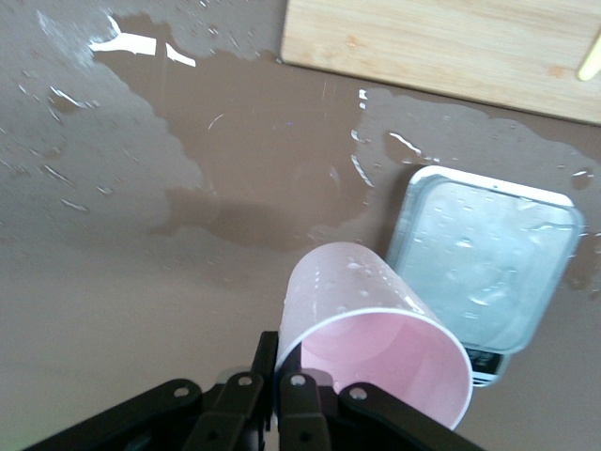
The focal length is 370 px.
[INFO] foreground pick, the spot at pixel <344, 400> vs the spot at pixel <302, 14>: the spot at pixel <344, 400>
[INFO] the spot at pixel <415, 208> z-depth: 29.4 centimetres
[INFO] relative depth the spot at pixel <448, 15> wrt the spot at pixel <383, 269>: 10.2 centimetres
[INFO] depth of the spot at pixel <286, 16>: 27.0 centimetres
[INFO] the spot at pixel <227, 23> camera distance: 28.1 centimetres
